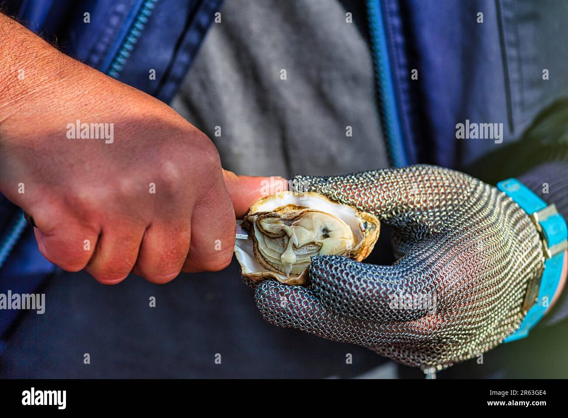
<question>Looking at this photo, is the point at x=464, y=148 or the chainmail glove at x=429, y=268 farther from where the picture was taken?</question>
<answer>The point at x=464, y=148.</answer>
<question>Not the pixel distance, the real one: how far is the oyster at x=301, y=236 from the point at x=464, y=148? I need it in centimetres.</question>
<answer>11.2 cm.</answer>
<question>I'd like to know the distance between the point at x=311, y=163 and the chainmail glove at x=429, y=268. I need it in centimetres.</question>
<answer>9.9 cm.</answer>
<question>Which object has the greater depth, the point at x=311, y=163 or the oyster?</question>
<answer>The point at x=311, y=163.</answer>
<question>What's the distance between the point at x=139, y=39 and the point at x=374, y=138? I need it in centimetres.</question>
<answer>13.2 cm.</answer>
